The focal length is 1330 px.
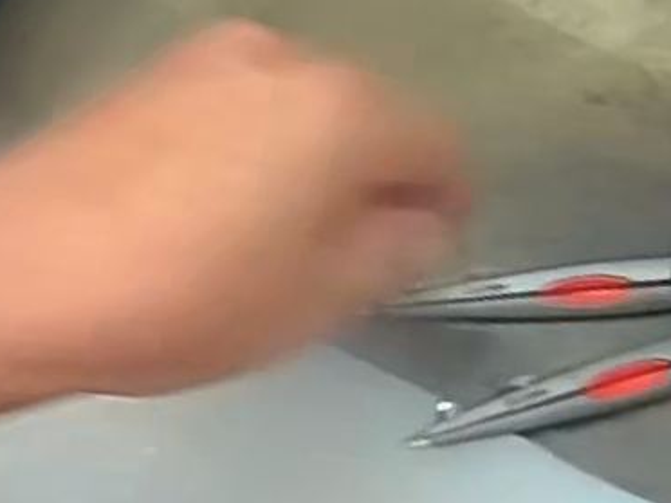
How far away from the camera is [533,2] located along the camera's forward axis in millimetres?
433

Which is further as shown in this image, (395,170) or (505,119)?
(505,119)

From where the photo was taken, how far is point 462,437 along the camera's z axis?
368mm

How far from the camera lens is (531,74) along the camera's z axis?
1.389 ft

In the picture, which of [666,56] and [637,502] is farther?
[666,56]

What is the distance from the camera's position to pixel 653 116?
1.369 ft

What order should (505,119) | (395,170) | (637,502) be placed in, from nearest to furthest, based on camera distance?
(395,170), (637,502), (505,119)

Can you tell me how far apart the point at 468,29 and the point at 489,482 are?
0.15 m

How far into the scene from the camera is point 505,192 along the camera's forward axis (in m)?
0.41

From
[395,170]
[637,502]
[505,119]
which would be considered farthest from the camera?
[505,119]

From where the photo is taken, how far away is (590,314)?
384 millimetres

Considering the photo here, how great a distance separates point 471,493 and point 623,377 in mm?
54

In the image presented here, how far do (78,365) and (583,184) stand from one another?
217mm

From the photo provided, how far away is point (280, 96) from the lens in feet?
0.81

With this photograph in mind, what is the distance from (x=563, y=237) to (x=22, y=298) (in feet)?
0.70

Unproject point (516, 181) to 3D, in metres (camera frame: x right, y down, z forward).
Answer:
(0.056, -0.022, 0.409)

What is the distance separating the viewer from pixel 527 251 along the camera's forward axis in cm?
39.7

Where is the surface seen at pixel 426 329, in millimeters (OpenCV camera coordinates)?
(26, 22, 382)

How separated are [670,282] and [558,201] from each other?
44 mm

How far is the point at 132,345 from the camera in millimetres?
238

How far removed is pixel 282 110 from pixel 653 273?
7.04 inches

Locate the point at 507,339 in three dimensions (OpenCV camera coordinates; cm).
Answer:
(4.9, 2.5, 38.0)
